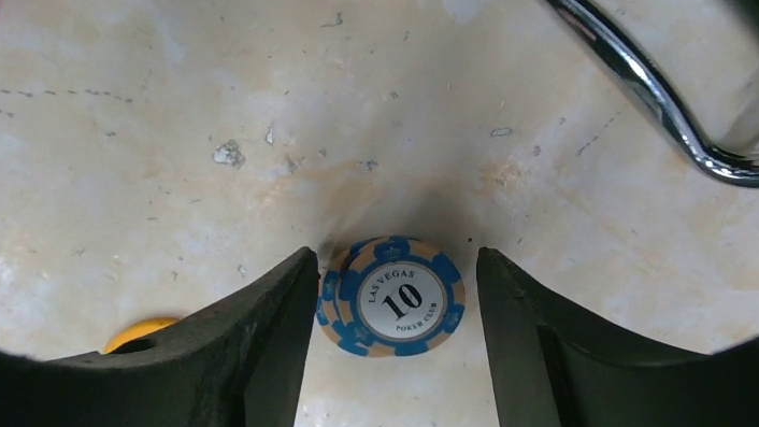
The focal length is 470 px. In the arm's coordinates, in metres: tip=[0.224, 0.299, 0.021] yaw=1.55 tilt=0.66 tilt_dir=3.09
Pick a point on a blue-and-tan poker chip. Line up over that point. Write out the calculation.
Blue-and-tan poker chip: pixel (390, 304)
Going straight down, the gripper lands at: (399, 256)
Offset right in the image ≈ -0.003 m
Offset up in the image ≈ -0.013 m
Image right, in the arm's axes = (cos(yaw), sin(yaw)) = (cos(1.55), sin(1.55)) = (0.021, 1.000)
Image up, in the arm's axes = (-sin(yaw), cos(yaw)) = (-1.000, 0.021)
Move = offset right * image right + offset up * image up = -0.003 * (0.021, 1.000) + (-0.013) * (-1.000, 0.021) = (0.013, -0.003) m
Target = tip + move = (0.224, 0.299) + (0.013, -0.003) = (0.237, 0.296) m
Distance to move = sqrt(0.013^2 + (-0.003)^2) = 0.013 m
Lined up to begin with (within 0.02 m)? 0.013 < 0.02, so yes
